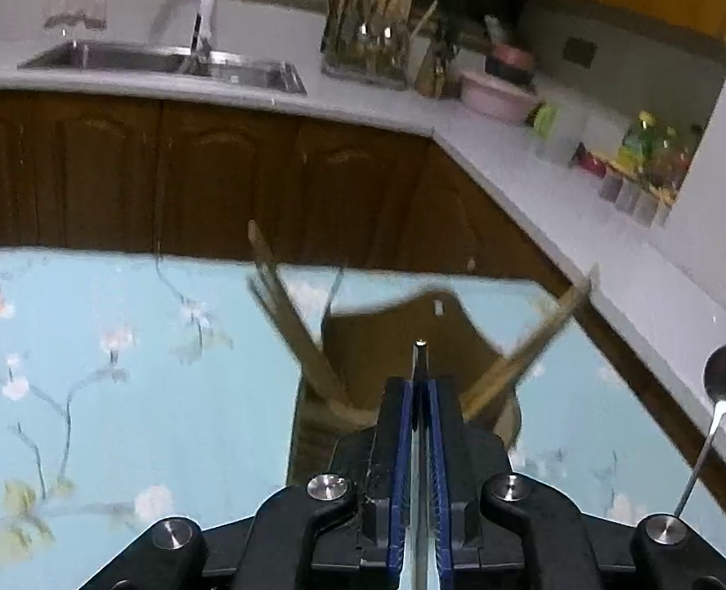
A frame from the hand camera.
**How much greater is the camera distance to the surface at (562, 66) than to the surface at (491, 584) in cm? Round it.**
~152cm.

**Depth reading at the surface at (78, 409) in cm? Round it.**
~39cm.

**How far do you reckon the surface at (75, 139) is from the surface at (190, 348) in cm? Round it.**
~94cm.

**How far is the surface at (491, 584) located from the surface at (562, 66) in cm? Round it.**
~188cm.

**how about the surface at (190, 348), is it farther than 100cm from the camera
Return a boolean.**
False

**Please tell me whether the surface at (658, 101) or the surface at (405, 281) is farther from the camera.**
The surface at (658, 101).

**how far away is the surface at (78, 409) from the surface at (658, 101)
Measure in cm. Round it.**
~149cm.

